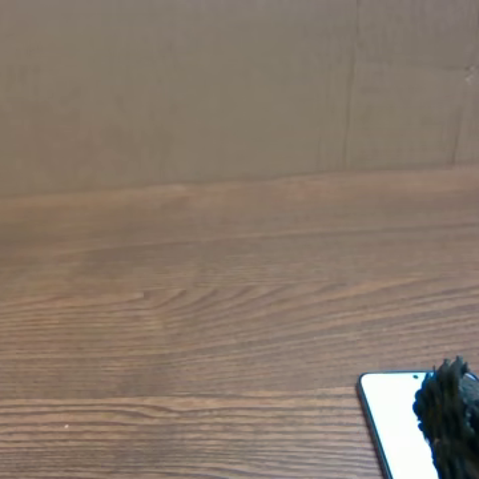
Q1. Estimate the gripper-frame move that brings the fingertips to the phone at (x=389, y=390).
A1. It's 13.5 centimeters to the right, 14.4 centimeters down and 14.3 centimeters forward.

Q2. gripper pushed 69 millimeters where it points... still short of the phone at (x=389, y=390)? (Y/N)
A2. Y

